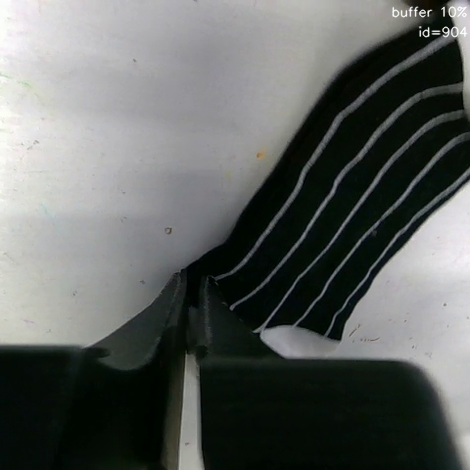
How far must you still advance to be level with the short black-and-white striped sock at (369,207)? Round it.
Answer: 3 centimeters
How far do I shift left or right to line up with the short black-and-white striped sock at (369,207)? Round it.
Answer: right: 7 centimeters
